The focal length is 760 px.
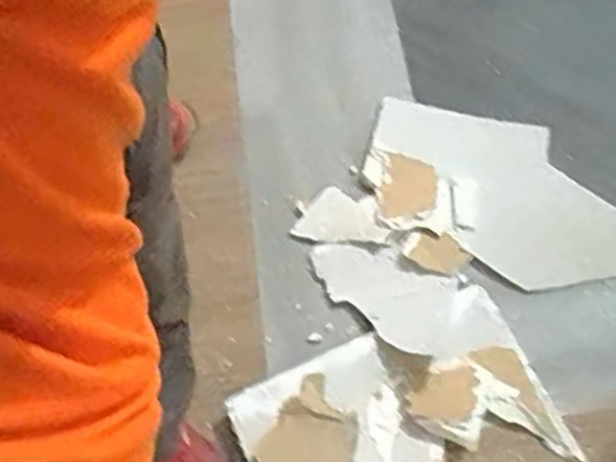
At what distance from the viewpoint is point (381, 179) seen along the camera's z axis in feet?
4.050

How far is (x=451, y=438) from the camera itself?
1034mm

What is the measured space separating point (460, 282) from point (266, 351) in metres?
0.310

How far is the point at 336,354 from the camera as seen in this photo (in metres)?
1.114

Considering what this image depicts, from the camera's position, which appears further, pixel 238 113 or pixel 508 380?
pixel 238 113

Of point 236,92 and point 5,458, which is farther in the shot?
point 236,92

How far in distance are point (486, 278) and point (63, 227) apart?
0.978m

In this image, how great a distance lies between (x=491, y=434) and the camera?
105.7cm

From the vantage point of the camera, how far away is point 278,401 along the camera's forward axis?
106.7 centimetres

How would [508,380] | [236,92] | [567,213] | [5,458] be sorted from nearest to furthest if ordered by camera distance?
[5,458]
[508,380]
[567,213]
[236,92]

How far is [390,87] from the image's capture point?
4.380ft

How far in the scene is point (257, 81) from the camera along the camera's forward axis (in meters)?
1.333

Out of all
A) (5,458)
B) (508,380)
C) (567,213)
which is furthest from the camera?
(567,213)

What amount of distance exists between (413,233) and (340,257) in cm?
12.0

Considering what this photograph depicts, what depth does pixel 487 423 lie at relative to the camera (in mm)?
1058

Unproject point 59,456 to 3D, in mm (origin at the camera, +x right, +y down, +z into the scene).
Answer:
(-91, 83, 285)

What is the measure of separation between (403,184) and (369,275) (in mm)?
169

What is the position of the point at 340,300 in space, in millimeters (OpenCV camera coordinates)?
(50, 105, 1159)

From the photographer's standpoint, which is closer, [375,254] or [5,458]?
[5,458]

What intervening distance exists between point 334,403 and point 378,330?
12.6 cm

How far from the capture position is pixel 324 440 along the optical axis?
103.3 centimetres

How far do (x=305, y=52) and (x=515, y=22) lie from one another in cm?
38.6

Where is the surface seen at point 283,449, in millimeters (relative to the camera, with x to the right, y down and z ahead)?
(-32, 295, 1033)
